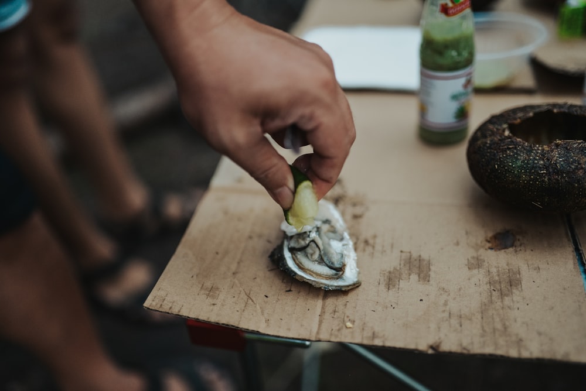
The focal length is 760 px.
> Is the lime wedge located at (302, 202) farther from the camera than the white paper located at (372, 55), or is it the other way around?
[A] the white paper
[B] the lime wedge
A
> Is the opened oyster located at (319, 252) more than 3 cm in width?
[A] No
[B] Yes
B
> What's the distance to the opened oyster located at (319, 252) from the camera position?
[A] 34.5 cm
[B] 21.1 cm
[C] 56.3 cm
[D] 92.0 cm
C
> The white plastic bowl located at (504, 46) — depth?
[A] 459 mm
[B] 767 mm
B
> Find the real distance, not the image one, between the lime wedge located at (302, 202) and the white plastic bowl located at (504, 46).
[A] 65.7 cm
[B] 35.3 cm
B
